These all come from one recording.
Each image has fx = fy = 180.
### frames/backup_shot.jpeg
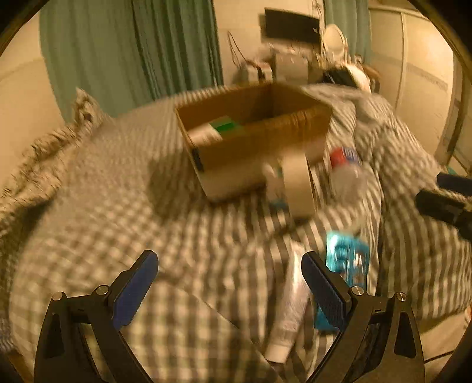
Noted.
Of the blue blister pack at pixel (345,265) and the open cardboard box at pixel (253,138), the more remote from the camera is the open cardboard box.
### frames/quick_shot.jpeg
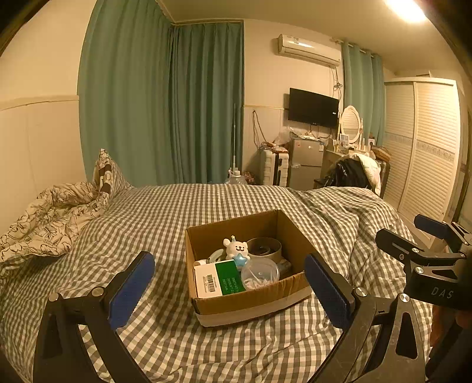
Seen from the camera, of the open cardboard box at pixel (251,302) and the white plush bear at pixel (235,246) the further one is the white plush bear.
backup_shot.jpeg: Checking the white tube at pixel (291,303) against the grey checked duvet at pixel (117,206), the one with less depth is the white tube.
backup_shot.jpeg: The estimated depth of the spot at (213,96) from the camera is 31cm.
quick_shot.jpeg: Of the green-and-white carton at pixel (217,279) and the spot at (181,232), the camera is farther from the spot at (181,232).
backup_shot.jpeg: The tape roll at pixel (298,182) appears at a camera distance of 19cm.
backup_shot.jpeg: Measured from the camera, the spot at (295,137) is 22cm away.
